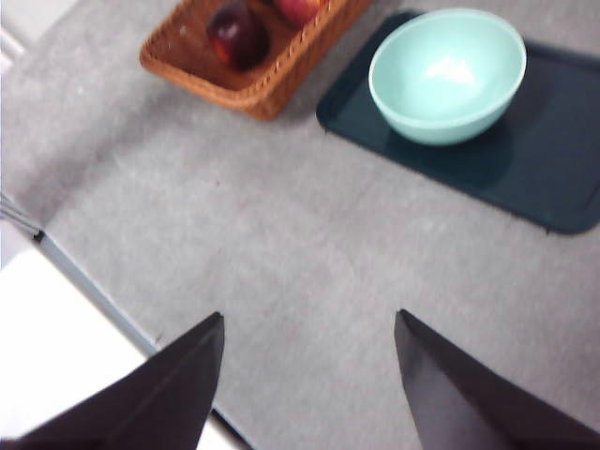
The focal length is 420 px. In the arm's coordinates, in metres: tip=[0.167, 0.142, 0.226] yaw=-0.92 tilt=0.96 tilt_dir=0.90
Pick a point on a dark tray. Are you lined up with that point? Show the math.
Dark tray: pixel (532, 166)
Spot straight below the gripper: (406, 415)
Gap right in the image ≈ 0.121 m
Gap up in the image ≈ 0.180 m
Image right, in the arm's axes = (cos(yaw), sin(yaw)) = (cos(-0.92), sin(-0.92)) = (0.606, -0.796)
Image up, in the arm's axes = (-sin(yaw), cos(yaw)) = (0.796, 0.606)
Move = gap right * image right + gap up * image up = 0.121 * (0.606, -0.796) + 0.180 * (0.796, 0.606) = (0.217, 0.013) m
Goal = tip + move = (0.167, 0.142) + (0.217, 0.013) = (0.384, 0.155) m
Distance to move = sqrt(0.217^2 + 0.013^2) = 0.217 m
Lined up (within 0.02 m)? 0.217 >= 0.02, so no
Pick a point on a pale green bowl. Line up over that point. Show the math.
Pale green bowl: pixel (446, 74)
Spot straight below the gripper: (406, 415)
Gap right in the image ≈ 0.072 m
Gap up in the image ≈ 0.287 m
Image right, in the arm's axes = (cos(yaw), sin(yaw)) = (cos(-0.92), sin(-0.92)) = (0.606, -0.796)
Image up, in the arm's axes = (-sin(yaw), cos(yaw)) = (0.796, 0.606)
Move = gap right * image right + gap up * image up = 0.072 * (0.606, -0.796) + 0.287 * (0.796, 0.606) = (0.272, 0.117) m
Goal = tip + move = (0.167, 0.142) + (0.272, 0.117) = (0.439, 0.259) m
Distance to move = sqrt(0.272^2 + 0.117^2) = 0.296 m
Lined up already (within 0.02 m)? 0.296 >= 0.02, so no
